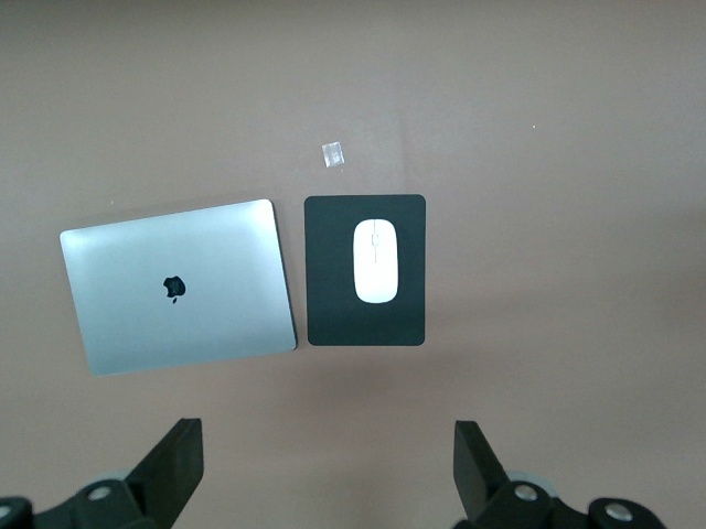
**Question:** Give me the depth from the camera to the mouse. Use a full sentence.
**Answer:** Measured from the camera, the mouse is 23 in away.

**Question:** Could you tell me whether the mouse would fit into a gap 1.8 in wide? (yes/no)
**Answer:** No.

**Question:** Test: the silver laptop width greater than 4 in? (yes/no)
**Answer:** Yes.

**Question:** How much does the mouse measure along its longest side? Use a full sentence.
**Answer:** The span of the mouse along its longest direction is 5 in.

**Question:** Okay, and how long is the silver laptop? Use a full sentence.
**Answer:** The span of the silver laptop along its longest direction is 12 in.

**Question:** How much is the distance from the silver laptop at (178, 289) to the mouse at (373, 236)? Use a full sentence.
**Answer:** In the real scene, the silver laptop at (178, 289) and the mouse at (373, 236) are separated by 11 in, point to point.

